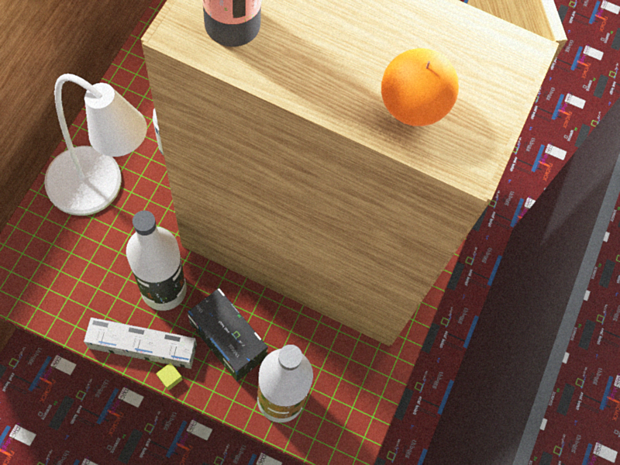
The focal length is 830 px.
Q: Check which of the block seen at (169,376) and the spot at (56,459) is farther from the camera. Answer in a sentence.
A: Of the block seen at (169,376) and the spot at (56,459), the camera is farther from the spot at (56,459).
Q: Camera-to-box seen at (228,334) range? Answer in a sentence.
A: The box seen at (228,334) has a depth from the camera of 1.30 m.
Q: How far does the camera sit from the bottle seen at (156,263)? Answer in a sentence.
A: The bottle seen at (156,263) has a depth from the camera of 1.20 m.
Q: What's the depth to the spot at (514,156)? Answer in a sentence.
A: From the lens, the spot at (514,156) is about 2.28 m away.
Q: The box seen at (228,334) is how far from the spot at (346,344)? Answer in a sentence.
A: A string stretched from the spot at (346,344) to the box seen at (228,334) would measure 0.21 m.
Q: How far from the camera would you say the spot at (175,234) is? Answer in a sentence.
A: The distance from the camera to the spot at (175,234) is 1.43 m.
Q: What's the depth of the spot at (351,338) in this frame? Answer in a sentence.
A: From the lens, the spot at (351,338) is about 1.39 m away.
